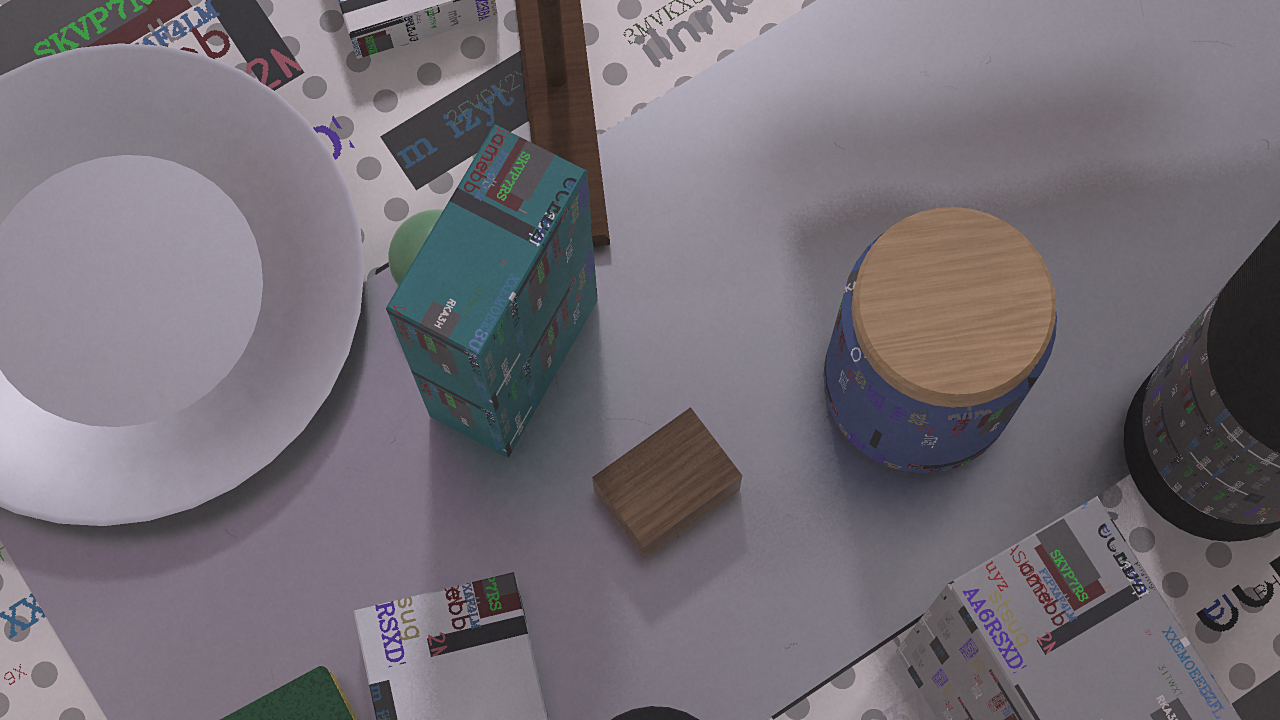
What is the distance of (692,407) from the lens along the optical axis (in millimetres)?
1000

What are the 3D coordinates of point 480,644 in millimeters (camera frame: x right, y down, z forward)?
(-67, 120, 945)

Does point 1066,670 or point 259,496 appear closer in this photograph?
point 1066,670

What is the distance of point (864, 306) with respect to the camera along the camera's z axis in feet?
2.891

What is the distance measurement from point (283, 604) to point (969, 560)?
300 mm

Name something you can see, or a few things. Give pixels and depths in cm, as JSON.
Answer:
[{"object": "box", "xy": [499, 290], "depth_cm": 83.4}, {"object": "block", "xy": [667, 482], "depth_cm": 96.1}]

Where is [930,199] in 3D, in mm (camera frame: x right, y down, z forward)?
(133, -73, 1025)

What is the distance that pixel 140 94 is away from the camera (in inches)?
40.39

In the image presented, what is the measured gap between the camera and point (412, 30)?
1034mm

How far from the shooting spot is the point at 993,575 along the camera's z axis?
2.625 feet

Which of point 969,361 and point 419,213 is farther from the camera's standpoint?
point 419,213

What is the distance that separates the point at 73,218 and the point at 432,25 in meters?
0.186

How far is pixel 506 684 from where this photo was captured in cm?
94.1

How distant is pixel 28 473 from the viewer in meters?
0.979

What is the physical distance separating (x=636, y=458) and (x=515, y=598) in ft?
0.259

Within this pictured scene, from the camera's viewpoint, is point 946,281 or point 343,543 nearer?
point 946,281

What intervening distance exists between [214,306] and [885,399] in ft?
1.029

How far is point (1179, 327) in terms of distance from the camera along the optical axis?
1.009 meters
